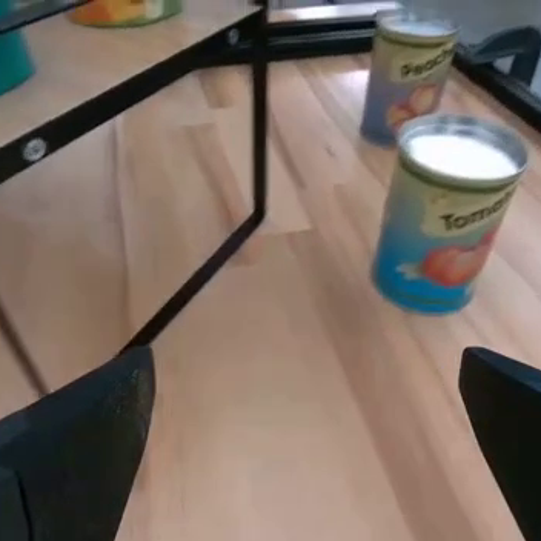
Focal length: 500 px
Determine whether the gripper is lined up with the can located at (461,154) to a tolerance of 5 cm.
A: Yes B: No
B
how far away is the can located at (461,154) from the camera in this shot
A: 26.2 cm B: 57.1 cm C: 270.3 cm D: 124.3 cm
A
